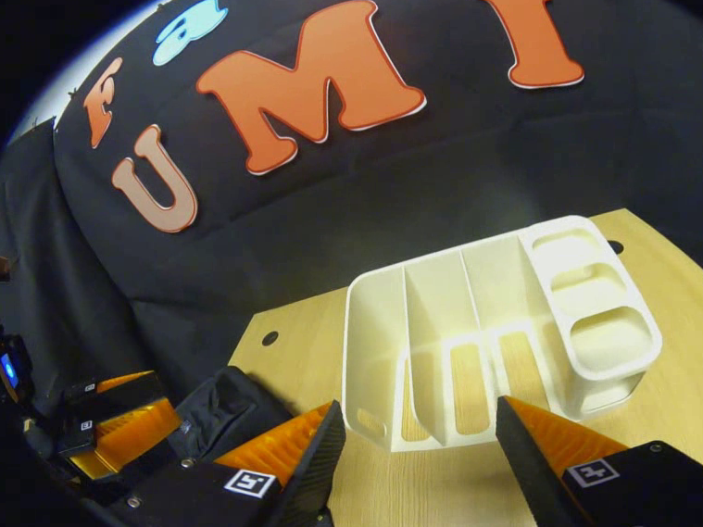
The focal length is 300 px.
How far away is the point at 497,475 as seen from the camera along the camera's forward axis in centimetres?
22.6

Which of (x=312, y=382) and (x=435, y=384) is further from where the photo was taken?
(x=312, y=382)

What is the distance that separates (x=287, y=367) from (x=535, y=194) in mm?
646

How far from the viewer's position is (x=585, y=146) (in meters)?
0.36

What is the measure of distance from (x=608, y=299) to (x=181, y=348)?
48.18 inches

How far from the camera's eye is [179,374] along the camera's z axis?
90.2 centimetres

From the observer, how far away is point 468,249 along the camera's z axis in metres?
0.34

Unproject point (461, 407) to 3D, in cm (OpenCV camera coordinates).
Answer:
(13.9, 21.7, 33.5)

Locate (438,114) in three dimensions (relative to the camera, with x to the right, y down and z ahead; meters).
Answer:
(0.122, -0.268, 0.401)

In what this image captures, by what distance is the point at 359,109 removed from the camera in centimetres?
41.9

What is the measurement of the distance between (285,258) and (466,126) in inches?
20.11

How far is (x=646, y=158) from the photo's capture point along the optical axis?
32.3cm

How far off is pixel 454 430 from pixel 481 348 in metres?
0.15

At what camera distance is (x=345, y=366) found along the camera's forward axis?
0.34 meters

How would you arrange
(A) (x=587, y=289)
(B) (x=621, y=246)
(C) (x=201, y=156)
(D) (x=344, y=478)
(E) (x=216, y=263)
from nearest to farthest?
(A) (x=587, y=289) → (D) (x=344, y=478) → (B) (x=621, y=246) → (C) (x=201, y=156) → (E) (x=216, y=263)

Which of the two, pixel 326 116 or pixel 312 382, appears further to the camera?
pixel 312 382

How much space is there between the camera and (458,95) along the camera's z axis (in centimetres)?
37.0

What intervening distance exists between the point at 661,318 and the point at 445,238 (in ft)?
1.46

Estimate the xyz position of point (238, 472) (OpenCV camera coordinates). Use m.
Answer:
(-0.043, 0.075, 0.071)

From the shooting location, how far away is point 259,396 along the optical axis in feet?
1.58

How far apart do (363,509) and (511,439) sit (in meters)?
0.32

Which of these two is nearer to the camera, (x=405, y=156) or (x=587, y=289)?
(x=587, y=289)

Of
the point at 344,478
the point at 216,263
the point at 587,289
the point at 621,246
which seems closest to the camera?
the point at 587,289
